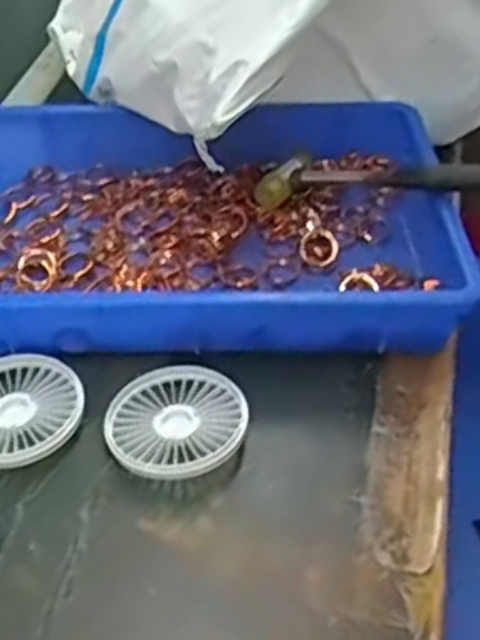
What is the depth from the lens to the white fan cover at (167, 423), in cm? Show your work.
Opposite edges: (103, 422), (249, 422)
True size parallel to the image plane ≈ 9.2 cm
Size in pixels = 249 - 103 = 146 px
Focal length ≈ 860 px
Depth = focal length × true size / size in pixels = 860 × 9.2 / 146 = 54.2 cm
